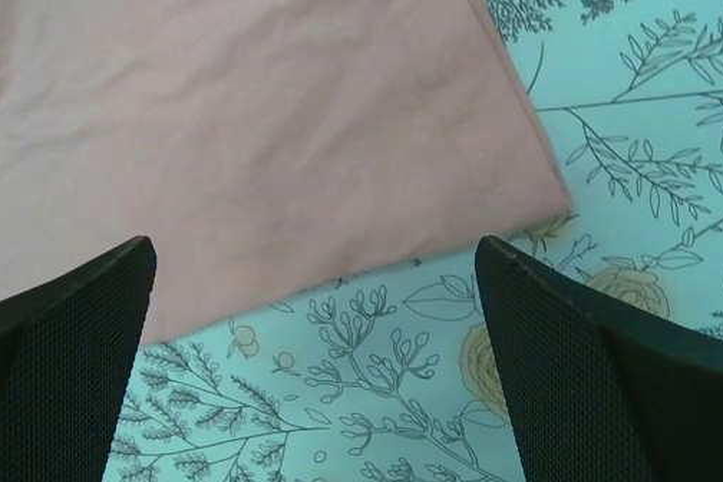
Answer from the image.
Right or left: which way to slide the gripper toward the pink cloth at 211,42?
Left
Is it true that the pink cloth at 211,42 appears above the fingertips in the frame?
Yes
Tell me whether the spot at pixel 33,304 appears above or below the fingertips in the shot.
Below
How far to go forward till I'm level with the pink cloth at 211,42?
Around 4.2 in
